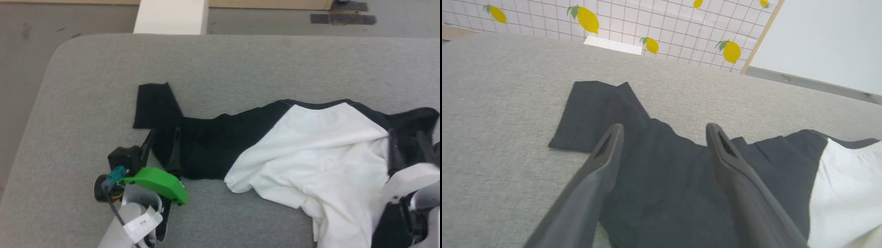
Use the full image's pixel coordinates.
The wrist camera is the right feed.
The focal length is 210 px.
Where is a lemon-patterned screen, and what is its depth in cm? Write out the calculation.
Position in the image: (597, 8)
Edges: (443, 20), (768, 20)
Size in pixels = 768 - 443 = 325 px
Real size: about 129.1 cm
Depth = focal length * real size / size in pixels = 210 * 129.1 / 325 = 83.4 cm
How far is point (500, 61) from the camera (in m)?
0.284
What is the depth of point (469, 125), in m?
0.198
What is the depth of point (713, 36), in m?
0.846
